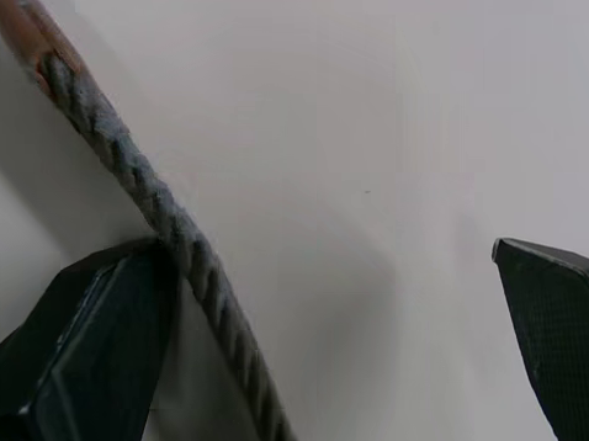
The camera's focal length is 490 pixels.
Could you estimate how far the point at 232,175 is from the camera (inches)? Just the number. 4.4
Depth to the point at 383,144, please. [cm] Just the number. 12.8
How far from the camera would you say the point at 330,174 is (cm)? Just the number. 12.0
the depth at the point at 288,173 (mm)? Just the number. 117
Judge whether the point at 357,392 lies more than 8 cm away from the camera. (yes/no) yes
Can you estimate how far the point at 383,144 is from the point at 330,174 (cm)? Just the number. 1.8
